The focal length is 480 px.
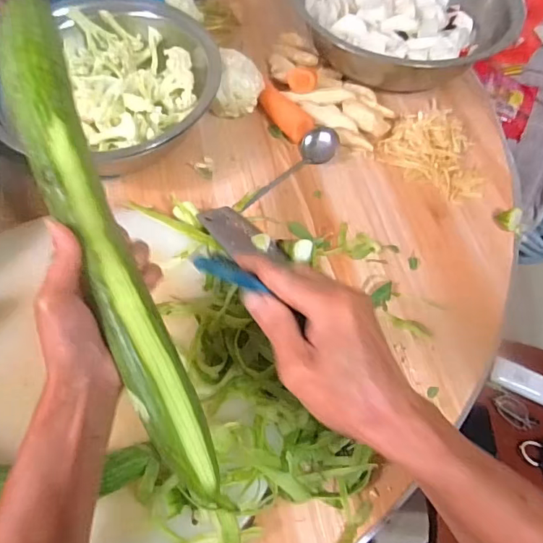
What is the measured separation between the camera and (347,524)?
42.9 centimetres

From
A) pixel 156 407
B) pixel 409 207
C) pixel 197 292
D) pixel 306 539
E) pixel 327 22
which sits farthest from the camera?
pixel 327 22

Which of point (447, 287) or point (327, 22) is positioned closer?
point (447, 287)

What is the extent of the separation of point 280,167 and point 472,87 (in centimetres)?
33.0

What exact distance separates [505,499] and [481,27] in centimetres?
72.2

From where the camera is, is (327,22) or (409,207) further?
(327,22)

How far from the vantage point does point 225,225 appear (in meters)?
0.588

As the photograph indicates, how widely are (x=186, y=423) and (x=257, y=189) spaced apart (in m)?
0.377

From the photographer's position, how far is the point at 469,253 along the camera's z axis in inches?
23.79

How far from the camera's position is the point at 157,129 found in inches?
24.08

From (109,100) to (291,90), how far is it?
10.25 inches

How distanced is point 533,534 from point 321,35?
0.664 m

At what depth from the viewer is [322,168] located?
66.7 cm

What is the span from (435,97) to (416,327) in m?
0.400

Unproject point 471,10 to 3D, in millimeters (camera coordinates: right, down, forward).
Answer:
(302, -394, 782)

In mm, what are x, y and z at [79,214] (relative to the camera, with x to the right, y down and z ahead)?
(-146, -42, 361)

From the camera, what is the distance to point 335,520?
0.436 meters

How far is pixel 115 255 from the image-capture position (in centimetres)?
36.0

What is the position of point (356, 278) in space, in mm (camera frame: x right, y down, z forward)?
(101, 11, 581)

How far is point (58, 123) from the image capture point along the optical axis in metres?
0.371

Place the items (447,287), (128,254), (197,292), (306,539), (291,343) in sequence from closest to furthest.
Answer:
(291,343) → (128,254) → (306,539) → (197,292) → (447,287)

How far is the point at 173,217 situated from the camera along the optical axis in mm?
599

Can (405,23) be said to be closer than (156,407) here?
No
